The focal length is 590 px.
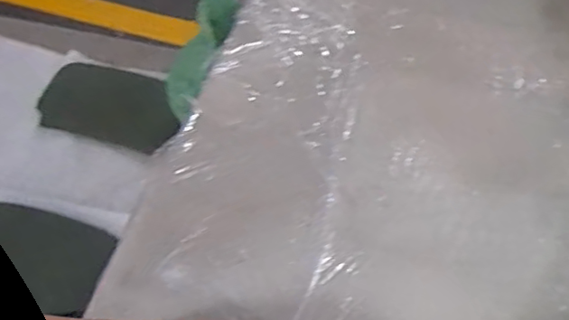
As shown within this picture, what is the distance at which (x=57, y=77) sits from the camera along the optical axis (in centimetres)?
173.2

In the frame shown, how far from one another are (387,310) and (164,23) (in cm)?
154.8

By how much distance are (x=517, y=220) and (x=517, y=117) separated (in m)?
0.172

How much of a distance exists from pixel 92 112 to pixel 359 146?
109.1 centimetres

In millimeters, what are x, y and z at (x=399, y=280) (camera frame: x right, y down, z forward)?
(151, 158, 776)

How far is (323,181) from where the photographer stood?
33.37 inches

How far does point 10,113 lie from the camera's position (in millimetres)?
1737

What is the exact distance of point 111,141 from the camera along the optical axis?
169.7 cm

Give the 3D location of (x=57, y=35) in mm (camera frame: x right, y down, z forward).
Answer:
(-808, -442, 2107)

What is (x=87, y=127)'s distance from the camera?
1.700 metres

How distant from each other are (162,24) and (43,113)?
0.550 m

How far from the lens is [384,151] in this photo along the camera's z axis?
0.871 metres

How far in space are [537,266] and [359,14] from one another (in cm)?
50.5

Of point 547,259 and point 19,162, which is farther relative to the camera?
point 19,162

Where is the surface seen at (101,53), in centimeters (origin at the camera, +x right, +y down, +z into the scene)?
(-64.8, -37.6, 210.0)

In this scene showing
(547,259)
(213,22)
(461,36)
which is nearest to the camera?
(547,259)

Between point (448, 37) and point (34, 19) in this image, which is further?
point (34, 19)

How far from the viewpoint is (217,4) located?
108.2 centimetres

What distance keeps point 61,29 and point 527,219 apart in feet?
5.884

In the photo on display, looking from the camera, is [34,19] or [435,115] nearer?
[435,115]

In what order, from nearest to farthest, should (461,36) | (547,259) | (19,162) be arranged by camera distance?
1. (547,259)
2. (461,36)
3. (19,162)

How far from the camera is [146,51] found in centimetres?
204.0

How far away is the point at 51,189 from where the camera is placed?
5.503 ft
